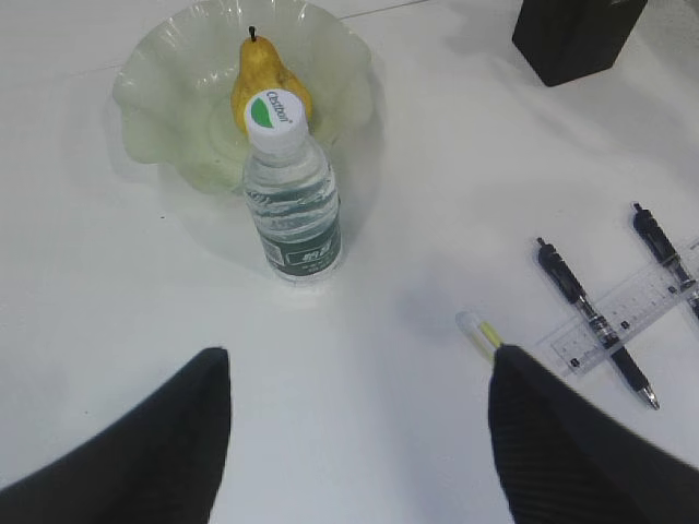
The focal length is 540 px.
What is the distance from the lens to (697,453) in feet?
1.185

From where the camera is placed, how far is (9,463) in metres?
0.367

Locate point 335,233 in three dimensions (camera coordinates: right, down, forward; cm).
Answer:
(-1.0, -0.8, 37.7)

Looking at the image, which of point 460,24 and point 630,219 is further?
point 460,24

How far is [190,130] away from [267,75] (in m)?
0.104

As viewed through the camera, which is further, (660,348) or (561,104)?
(561,104)

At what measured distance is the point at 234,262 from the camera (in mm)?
435

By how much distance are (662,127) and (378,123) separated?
0.842ft

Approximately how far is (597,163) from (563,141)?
0.117ft

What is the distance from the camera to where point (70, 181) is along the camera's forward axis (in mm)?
475

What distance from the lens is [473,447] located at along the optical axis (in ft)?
1.199

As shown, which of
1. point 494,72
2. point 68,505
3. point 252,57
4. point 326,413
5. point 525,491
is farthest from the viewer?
point 494,72

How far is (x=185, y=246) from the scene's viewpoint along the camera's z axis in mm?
443

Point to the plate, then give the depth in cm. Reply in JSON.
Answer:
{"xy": [153, 105], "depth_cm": 46.7}

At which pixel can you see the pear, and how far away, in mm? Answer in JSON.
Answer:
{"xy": [265, 79], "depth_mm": 434}

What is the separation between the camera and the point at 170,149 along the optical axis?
0.456 meters

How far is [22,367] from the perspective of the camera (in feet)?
1.305

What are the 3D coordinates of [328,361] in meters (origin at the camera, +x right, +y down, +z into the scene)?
(-0.016, 0.087, 0.395)

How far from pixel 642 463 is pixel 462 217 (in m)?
0.384
